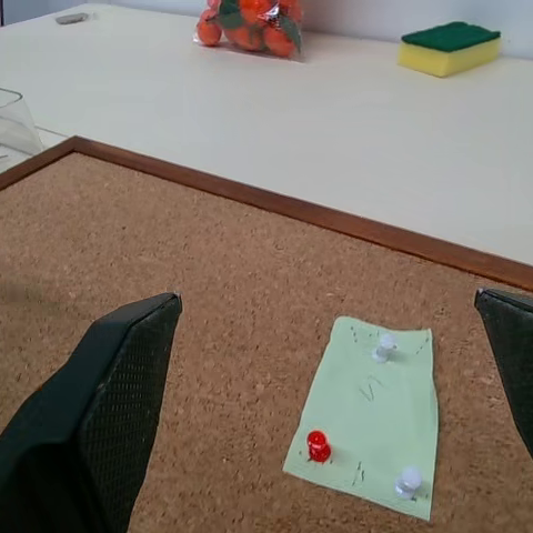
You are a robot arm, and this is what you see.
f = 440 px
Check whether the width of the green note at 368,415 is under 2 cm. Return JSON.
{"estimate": false}
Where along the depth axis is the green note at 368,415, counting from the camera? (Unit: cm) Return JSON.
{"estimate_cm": 16.2}
